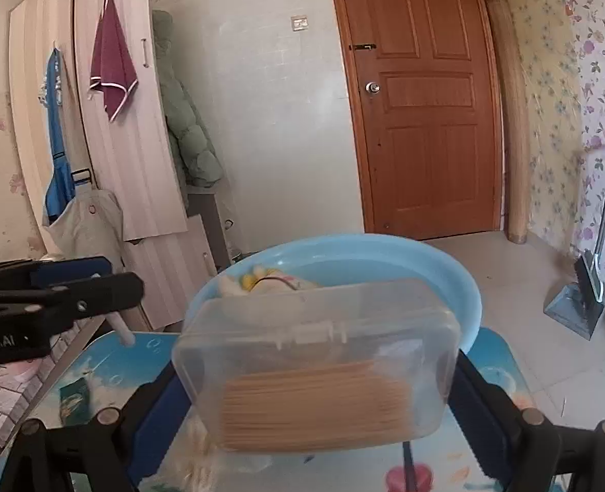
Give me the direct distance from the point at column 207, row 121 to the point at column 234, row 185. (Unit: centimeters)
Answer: approx. 36.6 centimeters
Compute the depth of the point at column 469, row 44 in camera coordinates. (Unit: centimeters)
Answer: approx. 125.0 centimeters
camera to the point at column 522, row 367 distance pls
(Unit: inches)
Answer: approx. 30.4 inches
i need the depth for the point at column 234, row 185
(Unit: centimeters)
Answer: approx. 159.1 centimeters
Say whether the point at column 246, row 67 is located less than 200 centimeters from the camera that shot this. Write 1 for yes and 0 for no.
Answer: 1
